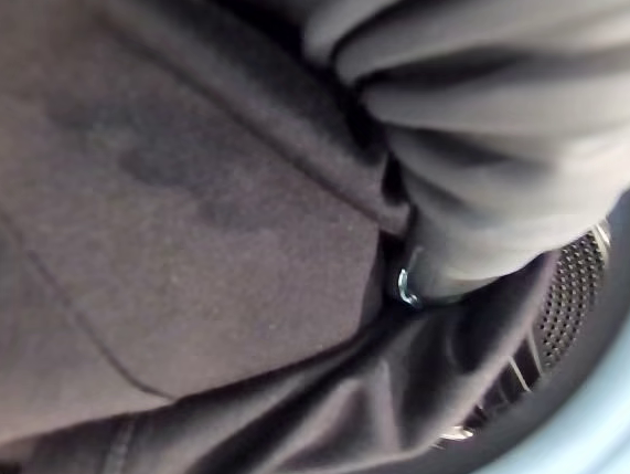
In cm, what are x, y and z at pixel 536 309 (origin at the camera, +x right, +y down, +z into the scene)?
(5.1, 1.7, 8.0)

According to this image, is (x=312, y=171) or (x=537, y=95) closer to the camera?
(x=537, y=95)

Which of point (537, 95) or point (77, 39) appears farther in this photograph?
point (77, 39)

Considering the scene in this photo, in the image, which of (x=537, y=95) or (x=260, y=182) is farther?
(x=260, y=182)

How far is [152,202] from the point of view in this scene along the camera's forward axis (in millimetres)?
67

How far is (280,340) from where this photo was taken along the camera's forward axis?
7.6cm

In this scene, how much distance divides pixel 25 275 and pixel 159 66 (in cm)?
4.6

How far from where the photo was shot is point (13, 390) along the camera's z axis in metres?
0.063

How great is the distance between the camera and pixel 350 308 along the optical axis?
0.077 metres

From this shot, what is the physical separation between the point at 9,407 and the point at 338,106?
0.085 m

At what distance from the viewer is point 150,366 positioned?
70 mm

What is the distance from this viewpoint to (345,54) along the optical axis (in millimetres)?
49

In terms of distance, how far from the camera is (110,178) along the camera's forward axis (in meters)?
0.066

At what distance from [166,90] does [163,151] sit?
11 millimetres

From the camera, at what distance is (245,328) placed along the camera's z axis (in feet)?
0.245

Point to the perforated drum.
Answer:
[568, 297]

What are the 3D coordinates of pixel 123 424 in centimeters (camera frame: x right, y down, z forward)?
(-4.1, 4.0, 7.2)

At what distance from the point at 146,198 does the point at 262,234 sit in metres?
0.023
